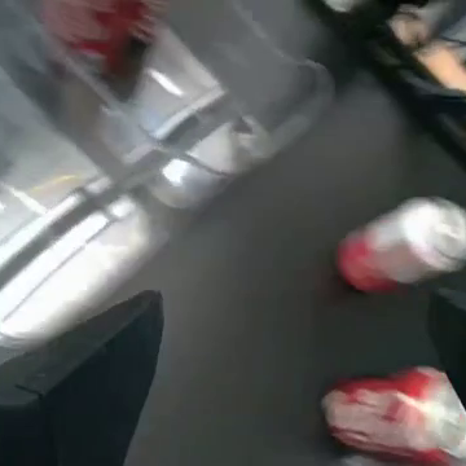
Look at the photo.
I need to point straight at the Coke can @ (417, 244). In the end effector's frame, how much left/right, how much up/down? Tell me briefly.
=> Shift 12.5 centimeters right and 6.9 centimeters down.
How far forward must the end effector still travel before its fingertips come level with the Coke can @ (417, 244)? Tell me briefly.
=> About 23.3 centimeters.
